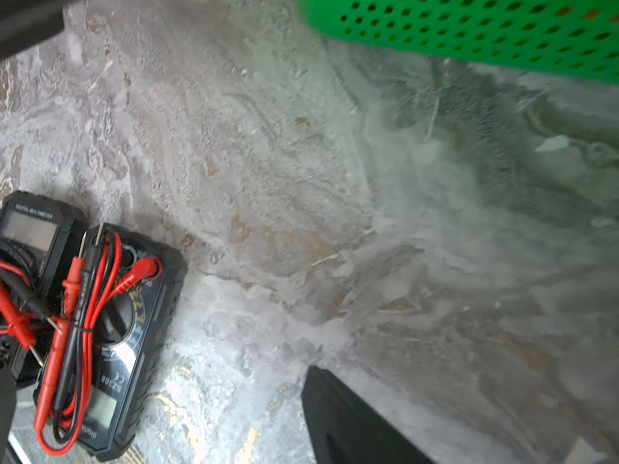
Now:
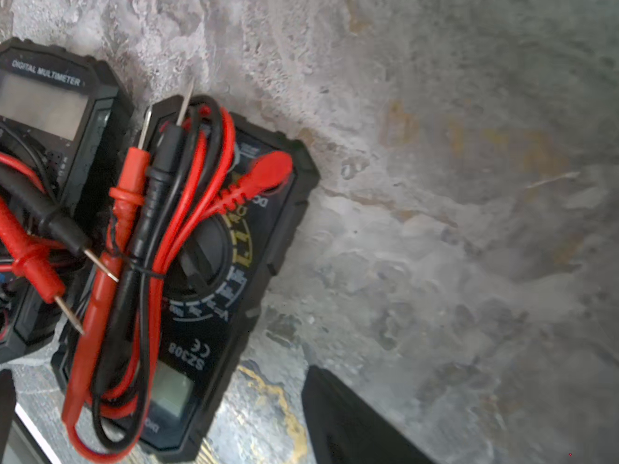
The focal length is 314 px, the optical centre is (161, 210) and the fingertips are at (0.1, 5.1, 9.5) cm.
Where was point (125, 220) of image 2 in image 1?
[70, 299]
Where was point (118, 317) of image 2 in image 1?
[68, 359]
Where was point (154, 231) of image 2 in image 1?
[84, 305]
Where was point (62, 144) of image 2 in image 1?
[41, 253]
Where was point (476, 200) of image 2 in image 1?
[285, 274]
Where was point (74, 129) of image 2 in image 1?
[48, 244]
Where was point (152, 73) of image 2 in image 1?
[101, 202]
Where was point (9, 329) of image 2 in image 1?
[6, 371]
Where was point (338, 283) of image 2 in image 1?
[214, 332]
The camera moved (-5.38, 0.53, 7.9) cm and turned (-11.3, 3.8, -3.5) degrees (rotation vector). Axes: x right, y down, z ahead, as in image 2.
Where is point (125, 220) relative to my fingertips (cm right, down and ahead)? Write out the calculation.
In image 1: (70, 299)
Lens distortion: small
With the camera's turn undone = (70, 299) rotated by (11.3, -3.8, 3.5) degrees = (47, 230)
Parallax in x = 47 - 125 = -78 px
Pixels from centre = 47 - 161 = -114 px
Depth = (focal length * move right - pixels from centre * move ahead) / parallax = (314 * (-5.38) - (-114) * 7.9) / (-78) = (-1689.32 - (-900.6)) / (-78) = -788.72 / (-78) = 10.1 cm
Right of the camera = (x - centre x) * depth / focal length = (125 - 161) * 10.1 / 314 = -1.2 cm
Down from the camera = (y - centre y) * depth / focal length = (220 - 210) * 10.1 / 314 = 0.3 cm
Offset = (right, down, depth) - fingertips = (-1.2, 0.3, 10.1) - (0.1, 5.1, 9.5) = (-1.3, -4.8, 0.6) cm
Between the fingers? no
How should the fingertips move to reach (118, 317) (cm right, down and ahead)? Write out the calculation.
In image 1: (68, 359)
Lens distortion: small
With the camera's turn undone = (68, 359) rotated by (11.3, -3.8, 3.5) degrees = (45, 285)
Parallax in x = 45 - 118 = -73 px
Pixels from centre = 45 - 161 = -116 px
Depth = (focal length * move right - pixels from centre * move ahead) / parallax = (314 * (-5.38) - (-116) * 7.9) / (-73) = (-1689.32 - (-916.4)) / (-73) = -772.92 / (-73) = 10.6 cm
Right of the camera ~ -1.4 cm
Down from the camera ~ 3.4 cm
Offset = (right, down, depth) - fingertips = (-1.4, 3.4, 10.6) - (0.1, 5.1, 9.5) = (-1.5, -1.7, 1.1) cm
Between the fingers? no
